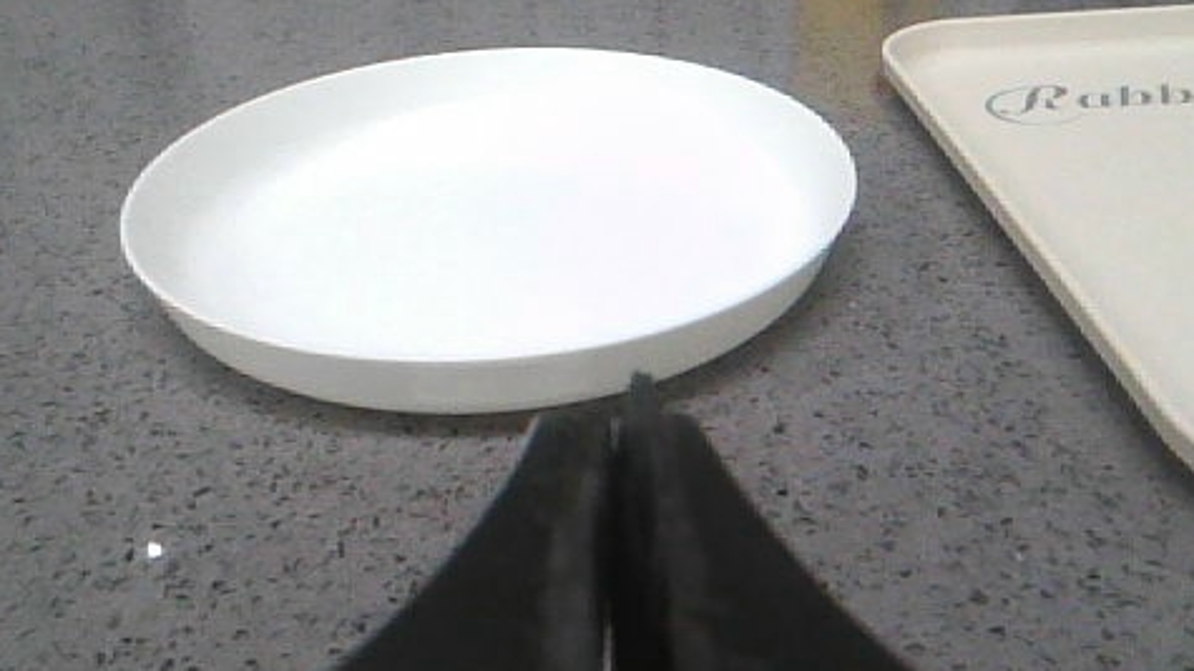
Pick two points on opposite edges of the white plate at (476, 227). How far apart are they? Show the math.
Physical span ≈ 17.0 cm
Opposite edges: (124, 249), (847, 211)
Span in pixels = sqrt((847 - 124)^2 + (249 - 211)^2) = 724 px
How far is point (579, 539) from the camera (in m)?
0.093
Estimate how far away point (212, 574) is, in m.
0.218
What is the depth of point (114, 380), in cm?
27.5
